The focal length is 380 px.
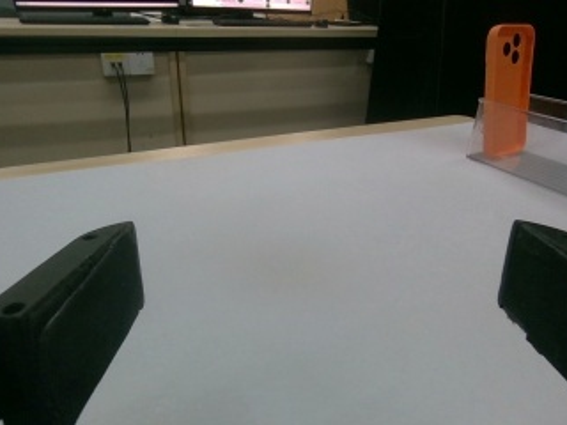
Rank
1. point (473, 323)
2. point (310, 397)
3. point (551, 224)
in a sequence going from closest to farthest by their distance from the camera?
point (310, 397)
point (473, 323)
point (551, 224)

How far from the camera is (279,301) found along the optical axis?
0.771ft

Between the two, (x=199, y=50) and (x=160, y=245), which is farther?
(x=199, y=50)

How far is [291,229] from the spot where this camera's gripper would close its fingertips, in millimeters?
199

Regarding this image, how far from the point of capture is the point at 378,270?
0.877 feet

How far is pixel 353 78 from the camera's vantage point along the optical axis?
1825 mm

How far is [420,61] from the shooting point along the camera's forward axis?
4.678 feet

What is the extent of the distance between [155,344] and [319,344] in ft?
0.29

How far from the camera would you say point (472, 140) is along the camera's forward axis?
46.7cm

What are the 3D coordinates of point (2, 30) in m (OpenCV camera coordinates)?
(-0.796, -0.515, 1.072)

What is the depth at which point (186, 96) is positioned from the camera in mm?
1465

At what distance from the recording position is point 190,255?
272 millimetres

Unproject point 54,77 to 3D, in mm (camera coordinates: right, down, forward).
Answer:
(-731, -432, 1207)

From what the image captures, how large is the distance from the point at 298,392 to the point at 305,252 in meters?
0.12

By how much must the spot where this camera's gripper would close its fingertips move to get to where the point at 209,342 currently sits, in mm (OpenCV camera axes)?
(-49, 63, 92)

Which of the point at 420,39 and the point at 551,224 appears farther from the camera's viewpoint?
the point at 420,39

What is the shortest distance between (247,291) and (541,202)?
311mm

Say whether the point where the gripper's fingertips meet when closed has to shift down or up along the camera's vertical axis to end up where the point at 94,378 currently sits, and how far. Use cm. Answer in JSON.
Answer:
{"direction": "down", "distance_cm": 2.5}

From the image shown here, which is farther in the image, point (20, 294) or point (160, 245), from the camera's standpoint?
point (160, 245)

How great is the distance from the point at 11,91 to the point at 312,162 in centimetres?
117.8

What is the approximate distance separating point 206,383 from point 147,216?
17.3cm

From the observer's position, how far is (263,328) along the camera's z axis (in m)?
0.21

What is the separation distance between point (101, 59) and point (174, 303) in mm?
1275

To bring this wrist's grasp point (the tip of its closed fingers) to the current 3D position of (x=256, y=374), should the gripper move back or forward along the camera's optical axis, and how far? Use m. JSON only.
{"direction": "forward", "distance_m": 0.076}

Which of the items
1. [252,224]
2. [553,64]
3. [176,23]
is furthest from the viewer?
[176,23]

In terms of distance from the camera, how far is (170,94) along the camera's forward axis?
4.681ft

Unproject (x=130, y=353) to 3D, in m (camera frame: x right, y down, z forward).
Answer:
(-0.079, 0.072, 0.195)
